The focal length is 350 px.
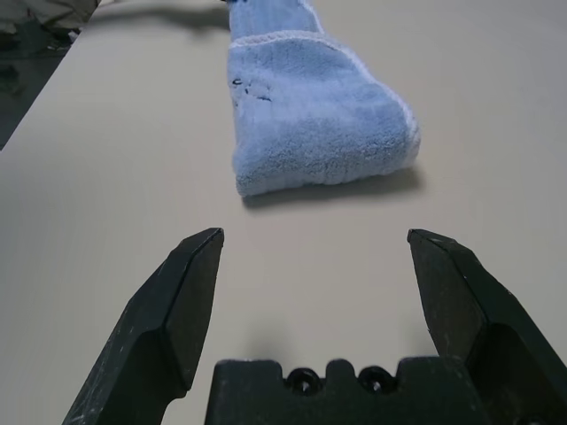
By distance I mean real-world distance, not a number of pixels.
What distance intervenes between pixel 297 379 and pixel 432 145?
199mm

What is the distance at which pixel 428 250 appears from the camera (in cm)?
10.9

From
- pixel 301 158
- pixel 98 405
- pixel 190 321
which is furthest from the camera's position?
pixel 301 158

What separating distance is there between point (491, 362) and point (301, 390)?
0.046 metres

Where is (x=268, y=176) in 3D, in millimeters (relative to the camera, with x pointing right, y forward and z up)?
(-6, 188, 20)

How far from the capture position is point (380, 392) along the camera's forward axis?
0.061 m

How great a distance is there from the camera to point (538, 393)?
0.066 meters

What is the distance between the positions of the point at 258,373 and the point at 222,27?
0.393 m

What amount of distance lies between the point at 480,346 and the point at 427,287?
3.0 centimetres

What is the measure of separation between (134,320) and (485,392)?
0.081 metres

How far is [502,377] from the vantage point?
2.95 inches

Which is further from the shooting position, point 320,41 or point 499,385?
point 320,41

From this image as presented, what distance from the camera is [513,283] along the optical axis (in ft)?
0.509

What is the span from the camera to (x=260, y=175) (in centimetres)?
18.7

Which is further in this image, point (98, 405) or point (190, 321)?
point (190, 321)

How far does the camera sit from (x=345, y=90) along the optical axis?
0.220 meters

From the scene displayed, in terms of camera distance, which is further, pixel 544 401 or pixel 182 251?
pixel 182 251

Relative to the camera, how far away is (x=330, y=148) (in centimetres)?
18.8

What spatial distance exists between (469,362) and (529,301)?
0.093 meters

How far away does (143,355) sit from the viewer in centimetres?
7.2

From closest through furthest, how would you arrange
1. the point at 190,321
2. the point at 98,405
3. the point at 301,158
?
the point at 98,405 < the point at 190,321 < the point at 301,158

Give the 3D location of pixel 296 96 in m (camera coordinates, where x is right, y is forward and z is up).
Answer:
(0.010, 0.217, 0.073)

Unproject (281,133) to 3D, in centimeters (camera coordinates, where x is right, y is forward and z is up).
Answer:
(0.1, 19.0, 4.4)
